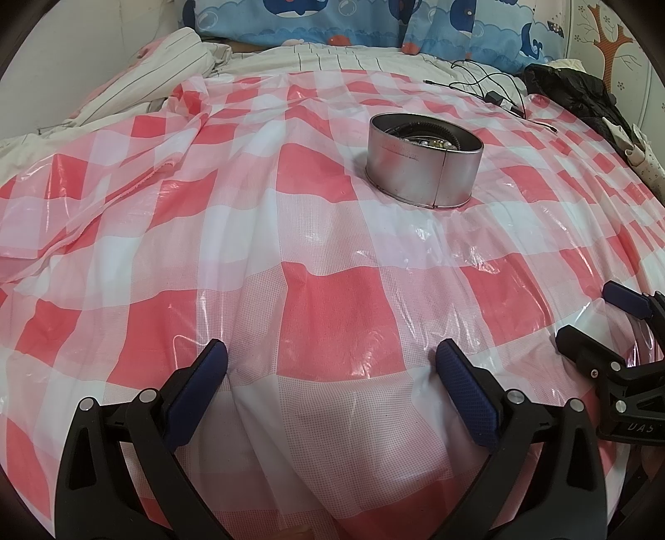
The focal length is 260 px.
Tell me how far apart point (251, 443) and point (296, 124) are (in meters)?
0.232

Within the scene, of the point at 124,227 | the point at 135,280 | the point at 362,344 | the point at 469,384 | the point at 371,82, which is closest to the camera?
the point at 469,384

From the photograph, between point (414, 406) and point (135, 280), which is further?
point (135, 280)

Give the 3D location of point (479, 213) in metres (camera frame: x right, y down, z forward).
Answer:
(0.114, -0.044, 0.171)

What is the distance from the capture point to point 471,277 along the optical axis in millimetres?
136

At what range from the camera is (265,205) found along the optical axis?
141 millimetres

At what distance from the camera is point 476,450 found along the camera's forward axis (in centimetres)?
7.2

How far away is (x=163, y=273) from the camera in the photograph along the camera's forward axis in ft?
0.412

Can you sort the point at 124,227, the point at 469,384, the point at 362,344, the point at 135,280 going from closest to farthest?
the point at 469,384
the point at 362,344
the point at 135,280
the point at 124,227

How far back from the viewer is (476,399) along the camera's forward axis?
7.0 cm

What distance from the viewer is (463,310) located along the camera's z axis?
0.123m

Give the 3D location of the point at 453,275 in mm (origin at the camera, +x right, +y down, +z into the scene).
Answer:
(70, 2, 137)

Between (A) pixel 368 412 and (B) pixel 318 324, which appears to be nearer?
(A) pixel 368 412

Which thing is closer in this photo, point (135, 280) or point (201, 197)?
point (135, 280)

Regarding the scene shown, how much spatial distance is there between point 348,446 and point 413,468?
2.8 cm

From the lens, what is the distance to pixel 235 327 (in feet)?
0.355

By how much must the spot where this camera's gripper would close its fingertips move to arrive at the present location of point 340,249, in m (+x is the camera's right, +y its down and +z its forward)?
(0.005, -0.047, 0.008)

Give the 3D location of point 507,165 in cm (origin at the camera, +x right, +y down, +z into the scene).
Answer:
(19.0, -11.4, 21.2)

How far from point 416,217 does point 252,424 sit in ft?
0.501

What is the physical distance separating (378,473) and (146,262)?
0.166 m

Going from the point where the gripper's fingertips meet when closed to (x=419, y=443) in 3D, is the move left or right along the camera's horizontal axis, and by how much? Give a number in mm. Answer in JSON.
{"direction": "right", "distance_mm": 34}

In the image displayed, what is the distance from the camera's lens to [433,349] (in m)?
0.109

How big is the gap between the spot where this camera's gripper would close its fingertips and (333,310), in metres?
0.023

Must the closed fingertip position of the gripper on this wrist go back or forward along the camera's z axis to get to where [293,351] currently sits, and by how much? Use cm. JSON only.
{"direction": "back", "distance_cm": 3.2}

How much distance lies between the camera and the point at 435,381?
97mm

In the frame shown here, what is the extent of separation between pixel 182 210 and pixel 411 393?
0.172m

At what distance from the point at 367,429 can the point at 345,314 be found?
0.051 meters
